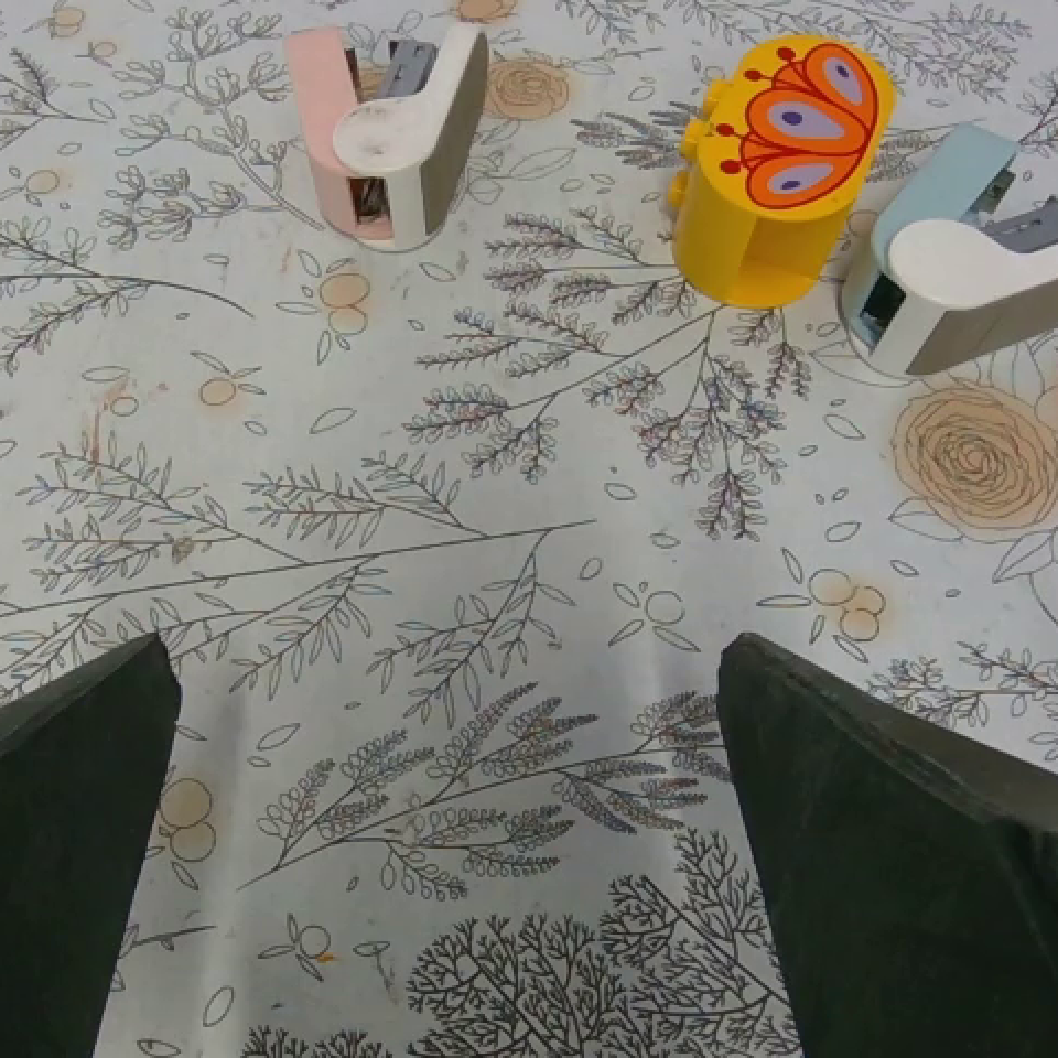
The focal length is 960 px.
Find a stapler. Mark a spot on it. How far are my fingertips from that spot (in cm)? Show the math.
Where the fingertips would meet: at (442, 657), depth ~ 14.9 cm
Stapler: at (966, 281), depth ~ 20.8 cm
Forward = object depth - fingertip depth = 20.8 - 14.9 = 5.9 cm
Right of the fingertips ~ 11.5 cm
Down from the fingertips ~ -7.5 cm
Straight-line distance = sqrt(forward**2 + right**2 + down**2) = sqrt(5.9**2 + 11.5**2 + (-7.5)**2) = 14.9 cm
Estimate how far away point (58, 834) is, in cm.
10.7
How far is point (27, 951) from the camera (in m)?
0.099
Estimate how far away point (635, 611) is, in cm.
20.4
